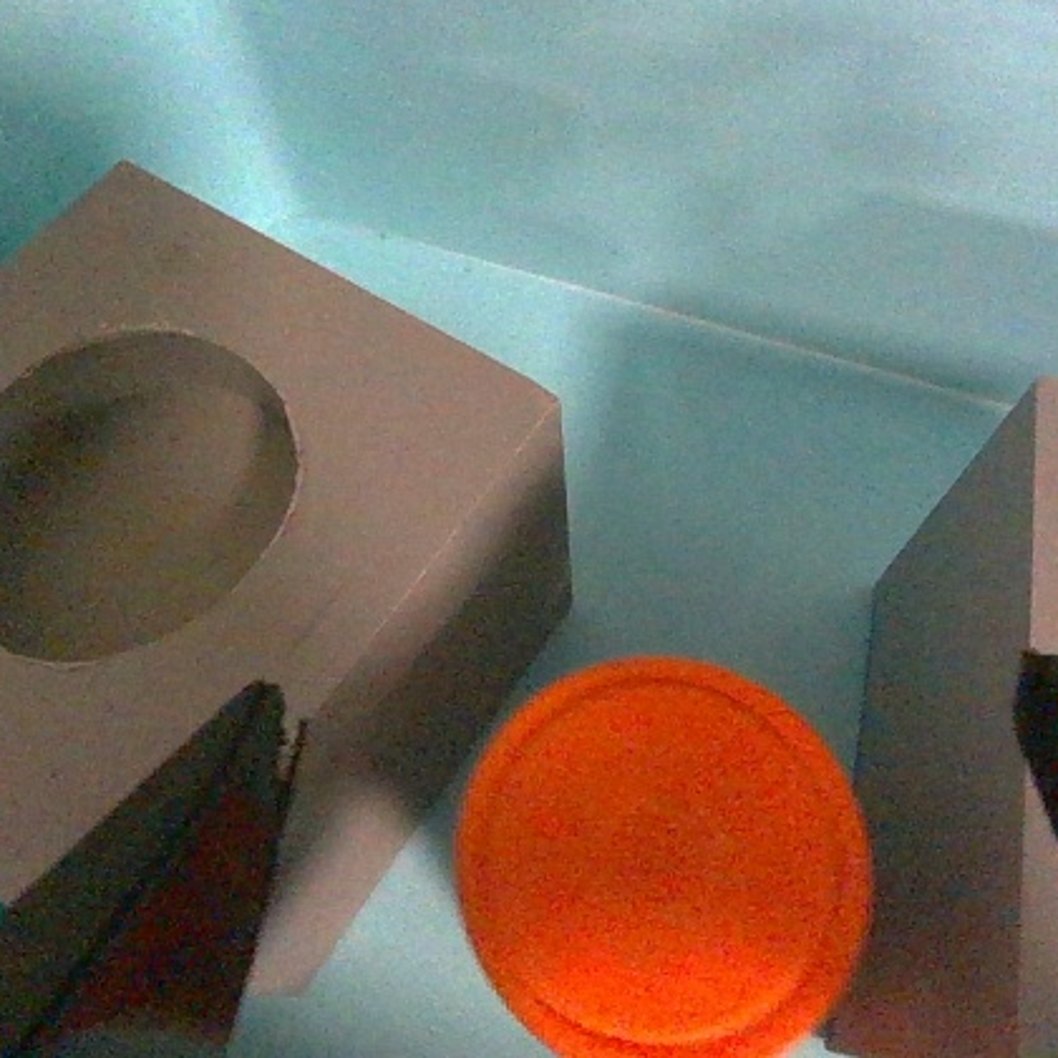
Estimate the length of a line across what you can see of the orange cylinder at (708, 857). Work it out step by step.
True size: about 4.9 cm
Opposite edges: (454, 857), (870, 857)
Size in the image = 870 - 454 = 416 px
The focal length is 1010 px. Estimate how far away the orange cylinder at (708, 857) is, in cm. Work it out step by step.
Distance from the camera = focal length * true size / size in the image = 1010 * 4.9 / 416 = 11.9 cm
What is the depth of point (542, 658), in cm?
21.2
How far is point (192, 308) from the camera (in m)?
0.154
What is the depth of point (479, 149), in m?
0.231
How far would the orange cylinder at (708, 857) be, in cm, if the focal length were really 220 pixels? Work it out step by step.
Distance from the camera = focal length * true size / size in the image = 220 * 4.9 / 416 = 2.6 cm
